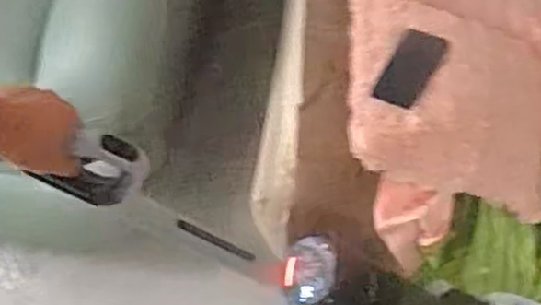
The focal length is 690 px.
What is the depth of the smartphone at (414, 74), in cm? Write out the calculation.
Opposite edges: (432, 34), (390, 105)
True span parallel to the image plane ≈ 14.3 cm
Apparent span = √((432 - 390)² + (105 - 34)²) = 82 px
Distance = focal length × true span / apparent span = 690 × 14.3 / 82 = 120.3 cm
